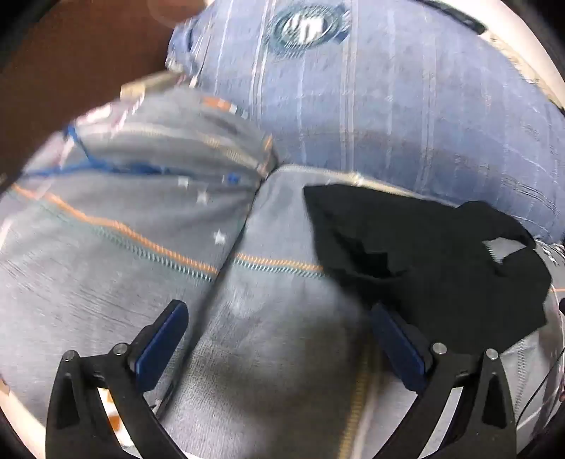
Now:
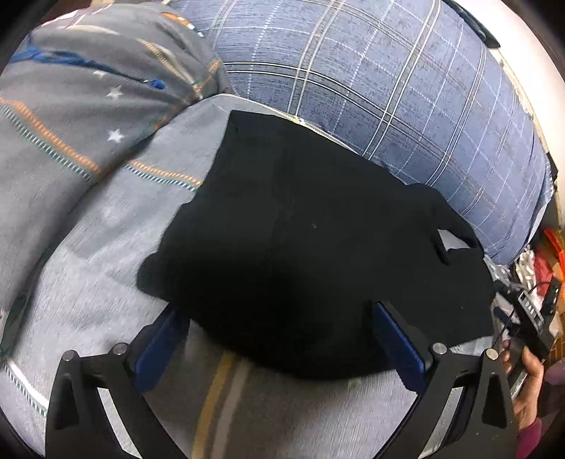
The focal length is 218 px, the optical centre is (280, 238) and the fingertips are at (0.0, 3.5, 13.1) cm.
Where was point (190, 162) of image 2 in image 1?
[291, 247]
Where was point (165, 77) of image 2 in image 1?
[236, 168]
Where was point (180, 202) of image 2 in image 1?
[299, 287]
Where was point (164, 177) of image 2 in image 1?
[274, 265]
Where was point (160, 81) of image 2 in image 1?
[234, 173]
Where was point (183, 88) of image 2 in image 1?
[252, 174]
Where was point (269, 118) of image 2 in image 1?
[335, 187]
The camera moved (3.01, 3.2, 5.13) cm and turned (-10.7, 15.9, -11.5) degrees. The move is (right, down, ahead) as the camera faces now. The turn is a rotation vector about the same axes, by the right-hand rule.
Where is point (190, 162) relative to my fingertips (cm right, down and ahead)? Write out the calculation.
Match in image 1: (291, 247)
Lens distortion: too large to triangulate
Depth ≈ 17.4 cm
Right of the camera ≈ -8.0 cm
Down from the camera ≈ -6.8 cm
From the fingertips = (right, down, depth) - fingertips = (-8.0, -6.8, 17.4) - (0.0, 3.5, 13.1) = (-8.0, -10.3, 4.3) cm
Between the fingers? no
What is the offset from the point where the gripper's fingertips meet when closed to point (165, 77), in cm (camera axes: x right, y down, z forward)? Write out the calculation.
Match in image 1: (236, 168)
Lens distortion: too large to triangulate
Depth ≈ 17.4 cm
Right of the camera ≈ -13.4 cm
Down from the camera ≈ -18.8 cm
From the fingertips = (right, down, depth) - fingertips = (-13.4, -18.8, 17.4) - (0.0, 3.5, 13.1) = (-13.4, -22.3, 4.3) cm
Between the fingers? no
